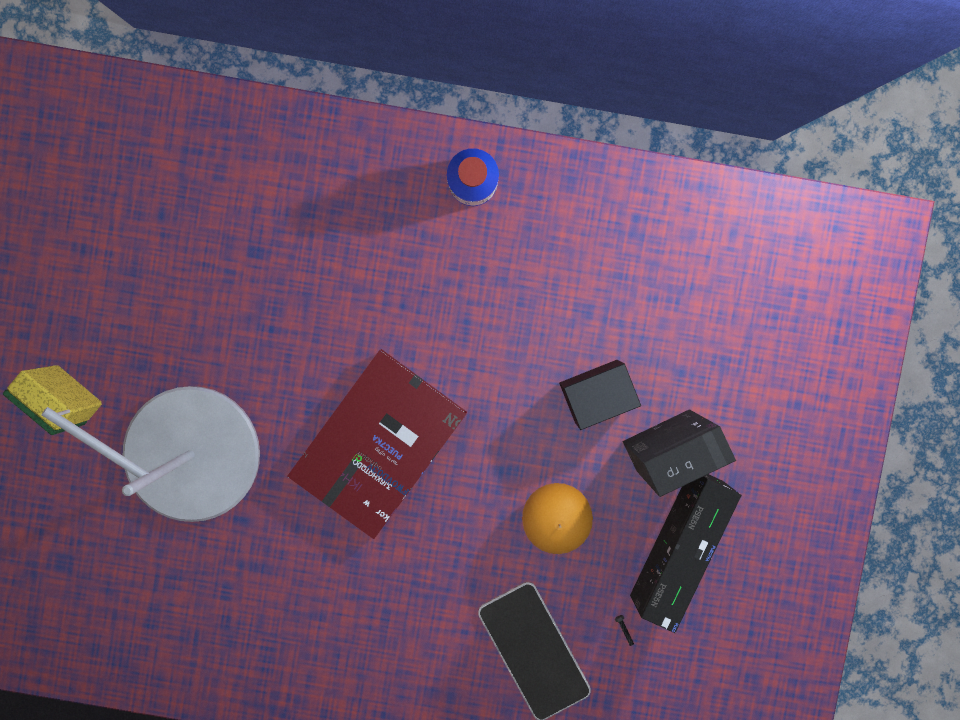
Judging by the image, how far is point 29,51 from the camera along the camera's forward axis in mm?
1341

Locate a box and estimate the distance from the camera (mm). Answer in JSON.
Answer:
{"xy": [678, 451], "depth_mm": 1194}

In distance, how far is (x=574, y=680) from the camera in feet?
4.51

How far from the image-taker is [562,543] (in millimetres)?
1306

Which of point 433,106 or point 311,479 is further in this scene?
point 433,106

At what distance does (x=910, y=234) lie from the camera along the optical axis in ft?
4.45

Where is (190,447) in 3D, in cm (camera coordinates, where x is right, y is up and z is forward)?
(-32.8, -9.9, 135.3)

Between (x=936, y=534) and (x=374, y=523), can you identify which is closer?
(x=374, y=523)

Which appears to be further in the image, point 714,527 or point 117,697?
point 117,697

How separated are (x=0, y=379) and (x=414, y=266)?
490 mm

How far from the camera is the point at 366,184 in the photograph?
1.35 metres

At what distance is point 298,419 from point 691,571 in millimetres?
471

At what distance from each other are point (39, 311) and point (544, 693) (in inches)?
28.54

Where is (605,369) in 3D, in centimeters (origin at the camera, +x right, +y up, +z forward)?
(13.7, -1.0, 130.5)

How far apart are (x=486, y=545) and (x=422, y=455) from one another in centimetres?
13.3

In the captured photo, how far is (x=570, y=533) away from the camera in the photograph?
1303 millimetres

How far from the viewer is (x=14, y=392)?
1.18 m

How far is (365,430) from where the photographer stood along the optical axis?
4.395ft
